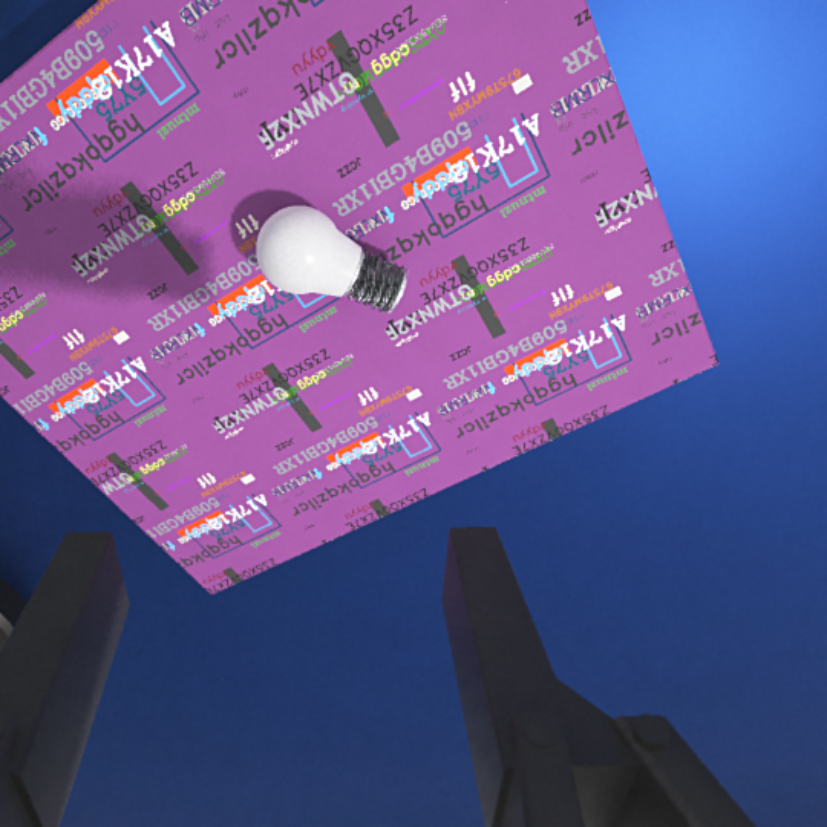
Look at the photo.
Prompt: Is the box located at [172, 308] right of the gripper or left of it?
Response: Easy: left.

Prompt: How far across, left or right, is the spot at pixel [801, 29] from the jaws, in inches?
Response: Looks like 6 inches to the right.

Prompt: How far ahead, along the approach direction, is the bulb located at [325, 261] from the gripper fingers, in inches?
Response: Roughly 4 inches.

